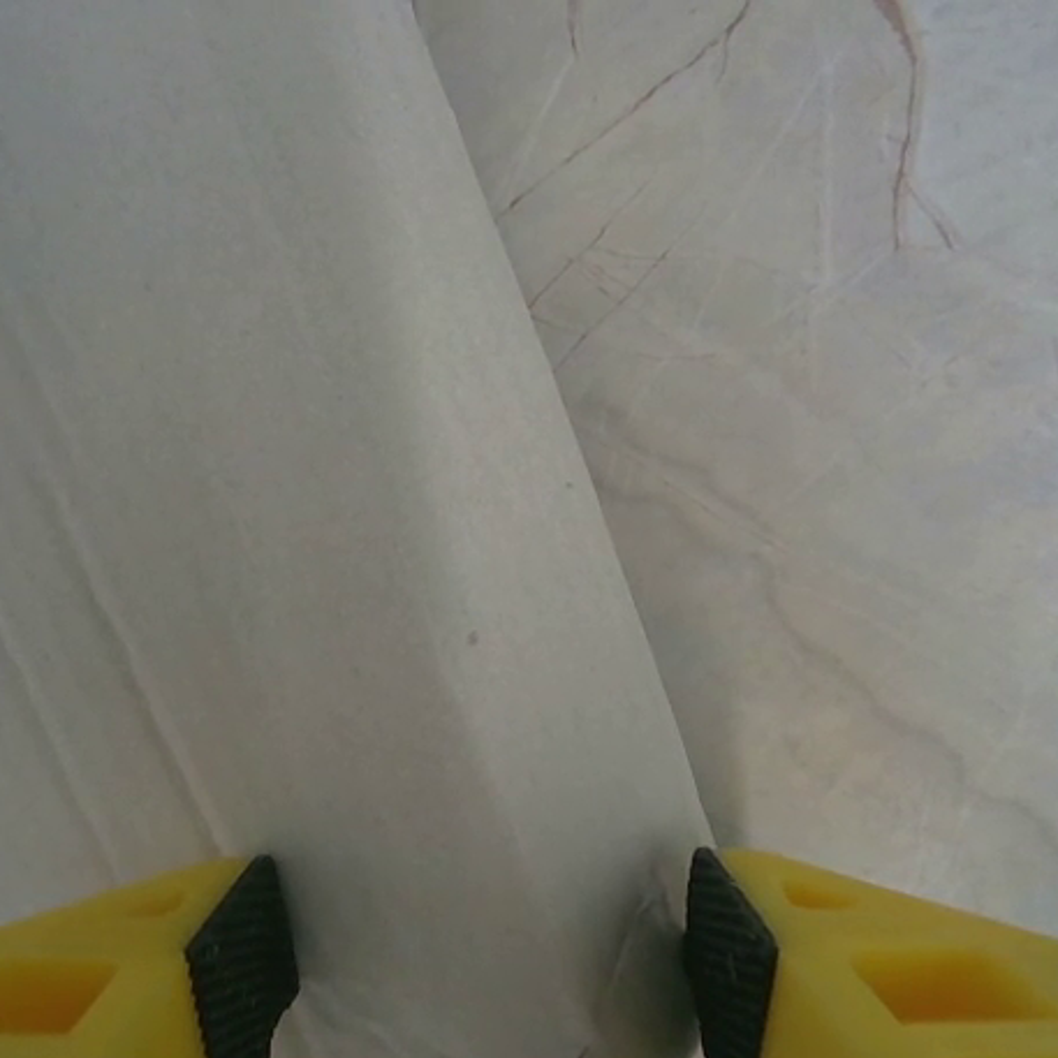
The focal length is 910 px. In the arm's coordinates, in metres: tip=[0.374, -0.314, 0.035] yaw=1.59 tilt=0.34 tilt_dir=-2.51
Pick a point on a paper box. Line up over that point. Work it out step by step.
Paper box: at (325, 579)
Going straight down, the gripper lands at: (480, 902)
Offset right in the picture ≈ -0.017 m
Offset up in the picture ≈ 0.031 m
Picture right, in the arm's axes = (cos(yaw), sin(yaw)) = (cos(1.59), sin(1.59)) = (-0.019, 1.000)
Picture up, in the arm's axes = (-sin(yaw), cos(yaw)) = (-1.000, -0.019)
Move = offset right × picture right + offset up × picture up = -0.017 × (-0.019, 1.000) + 0.031 × (-1.000, -0.019) = (-0.031, -0.018) m
New position = tip + move = (0.374, -0.314) + (-0.031, -0.018) = (0.343, -0.332) m
Length of the move = √((-0.031)² + (-0.018)²) = 0.036 m
Lined up already (within 0.02 m)? 0.036 ≥ 0.02, so no
